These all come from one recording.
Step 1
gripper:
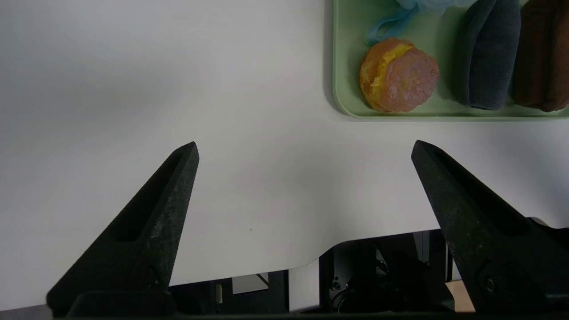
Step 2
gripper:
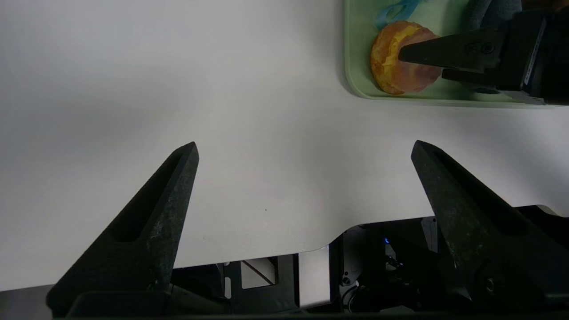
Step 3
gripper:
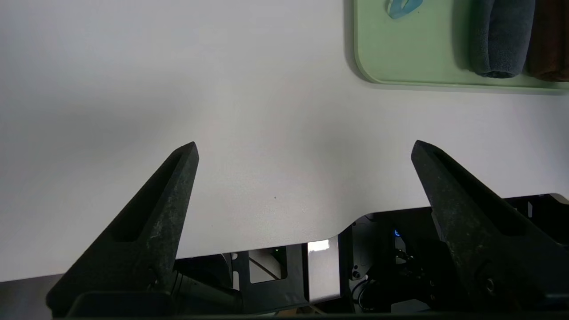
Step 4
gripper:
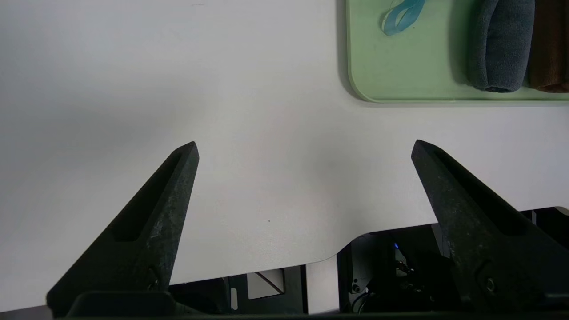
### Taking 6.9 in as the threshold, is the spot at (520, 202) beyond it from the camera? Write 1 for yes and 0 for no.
1

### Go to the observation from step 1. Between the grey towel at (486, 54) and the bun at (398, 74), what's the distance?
Approximately 4.5 in

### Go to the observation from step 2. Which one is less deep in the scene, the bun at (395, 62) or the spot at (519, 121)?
The bun at (395, 62)

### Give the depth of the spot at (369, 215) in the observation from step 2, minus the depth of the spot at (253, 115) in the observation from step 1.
1.8 in

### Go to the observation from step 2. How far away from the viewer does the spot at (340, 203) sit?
Approximately 12.8 in

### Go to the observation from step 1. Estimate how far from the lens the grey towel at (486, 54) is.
Approximately 11.8 in

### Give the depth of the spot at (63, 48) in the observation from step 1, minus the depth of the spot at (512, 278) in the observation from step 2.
6.9 in

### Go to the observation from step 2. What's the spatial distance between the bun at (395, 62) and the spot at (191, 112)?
Approximately 8.3 in

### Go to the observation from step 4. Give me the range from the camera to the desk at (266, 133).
Approximately 11.3 in

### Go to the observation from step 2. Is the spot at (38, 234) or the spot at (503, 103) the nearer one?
The spot at (38, 234)

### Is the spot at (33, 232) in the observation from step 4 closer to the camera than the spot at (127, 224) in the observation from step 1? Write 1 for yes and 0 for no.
0

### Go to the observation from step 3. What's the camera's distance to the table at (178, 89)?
Approximately 10.4 in

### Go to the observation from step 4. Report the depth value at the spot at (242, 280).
Approximately 15.6 in

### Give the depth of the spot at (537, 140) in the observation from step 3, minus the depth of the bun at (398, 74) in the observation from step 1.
4.5 in

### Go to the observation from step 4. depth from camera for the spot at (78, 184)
Approximately 9.8 in

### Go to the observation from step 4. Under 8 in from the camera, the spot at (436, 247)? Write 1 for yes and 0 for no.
0

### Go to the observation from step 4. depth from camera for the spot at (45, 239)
Approximately 9.6 in

